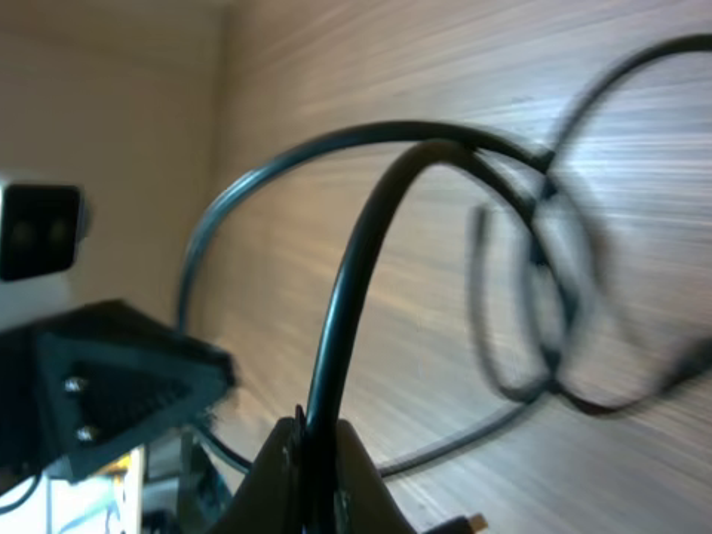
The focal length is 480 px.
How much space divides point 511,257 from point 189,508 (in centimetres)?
242.2

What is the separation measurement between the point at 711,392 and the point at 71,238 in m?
0.309

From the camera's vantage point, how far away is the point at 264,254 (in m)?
0.662

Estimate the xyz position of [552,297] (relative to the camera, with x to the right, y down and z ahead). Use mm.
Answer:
(122, 19, 311)

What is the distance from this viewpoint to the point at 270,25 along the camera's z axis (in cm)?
64.5

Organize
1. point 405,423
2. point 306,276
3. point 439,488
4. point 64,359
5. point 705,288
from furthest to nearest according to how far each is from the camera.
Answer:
point 306,276, point 405,423, point 439,488, point 705,288, point 64,359

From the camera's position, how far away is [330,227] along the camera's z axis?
1.718 ft

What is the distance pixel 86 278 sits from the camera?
2.528 feet

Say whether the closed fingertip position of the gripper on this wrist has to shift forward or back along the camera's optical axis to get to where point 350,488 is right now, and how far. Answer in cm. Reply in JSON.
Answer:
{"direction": "back", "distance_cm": 2.9}

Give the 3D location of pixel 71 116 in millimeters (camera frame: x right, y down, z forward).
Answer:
(-441, -234, 709)

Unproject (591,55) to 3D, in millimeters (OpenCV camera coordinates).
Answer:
(137, -124, 292)

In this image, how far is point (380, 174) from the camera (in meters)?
0.454

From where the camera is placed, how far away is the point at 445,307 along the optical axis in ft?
1.266

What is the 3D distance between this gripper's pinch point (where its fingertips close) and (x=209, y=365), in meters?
0.095

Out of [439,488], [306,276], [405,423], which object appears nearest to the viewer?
[439,488]

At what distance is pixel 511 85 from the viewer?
1.103 feet

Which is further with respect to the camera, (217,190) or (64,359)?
(217,190)

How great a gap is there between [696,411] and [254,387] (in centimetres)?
55.5

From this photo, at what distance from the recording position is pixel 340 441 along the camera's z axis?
0.080 metres

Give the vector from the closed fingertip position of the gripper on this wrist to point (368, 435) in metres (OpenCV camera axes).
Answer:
(0.019, 0.128, 0.371)

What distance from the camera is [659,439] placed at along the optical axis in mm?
262

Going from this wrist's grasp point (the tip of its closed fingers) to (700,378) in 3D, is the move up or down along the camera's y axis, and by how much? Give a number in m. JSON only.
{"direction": "down", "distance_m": 0.020}

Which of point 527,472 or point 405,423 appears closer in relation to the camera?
point 527,472

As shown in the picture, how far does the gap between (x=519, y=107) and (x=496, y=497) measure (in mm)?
270

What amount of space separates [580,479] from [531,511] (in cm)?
4.6

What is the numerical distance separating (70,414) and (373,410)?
321 millimetres

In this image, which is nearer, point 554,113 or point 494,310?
point 554,113
